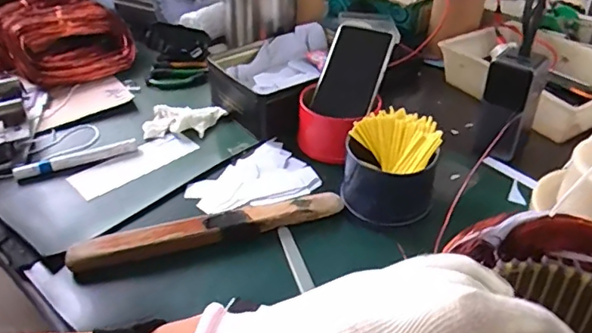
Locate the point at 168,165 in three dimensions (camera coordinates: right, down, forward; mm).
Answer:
(-157, -2, 641)

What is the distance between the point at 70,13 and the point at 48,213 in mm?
431

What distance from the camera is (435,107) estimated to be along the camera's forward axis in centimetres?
78.0

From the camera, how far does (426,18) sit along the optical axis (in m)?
0.91

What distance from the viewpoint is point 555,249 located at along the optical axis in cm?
30.8

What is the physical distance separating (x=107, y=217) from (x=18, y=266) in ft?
0.32

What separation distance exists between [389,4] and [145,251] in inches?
24.88

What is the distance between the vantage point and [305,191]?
599 millimetres

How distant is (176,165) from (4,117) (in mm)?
243

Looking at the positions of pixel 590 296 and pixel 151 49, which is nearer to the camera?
pixel 590 296

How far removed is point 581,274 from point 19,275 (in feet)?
1.60

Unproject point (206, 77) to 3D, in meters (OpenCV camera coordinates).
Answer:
(-0.140, -0.139, 0.806)

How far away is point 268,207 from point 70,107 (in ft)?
1.28

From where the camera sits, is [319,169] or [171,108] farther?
[171,108]

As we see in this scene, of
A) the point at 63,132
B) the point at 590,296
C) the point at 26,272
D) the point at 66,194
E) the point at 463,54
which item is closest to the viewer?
the point at 590,296

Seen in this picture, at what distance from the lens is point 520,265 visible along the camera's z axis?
318mm

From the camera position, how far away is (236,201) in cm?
58.7

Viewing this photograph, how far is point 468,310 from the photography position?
20.0 centimetres

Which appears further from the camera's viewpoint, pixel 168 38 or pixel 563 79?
pixel 168 38

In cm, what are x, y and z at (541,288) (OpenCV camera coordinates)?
(15.2, 7.5, 32.2)

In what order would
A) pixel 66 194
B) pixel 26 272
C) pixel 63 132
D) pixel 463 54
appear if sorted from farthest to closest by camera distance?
pixel 463 54
pixel 63 132
pixel 66 194
pixel 26 272

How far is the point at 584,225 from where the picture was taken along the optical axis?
0.953ft

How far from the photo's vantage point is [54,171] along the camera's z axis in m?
0.64
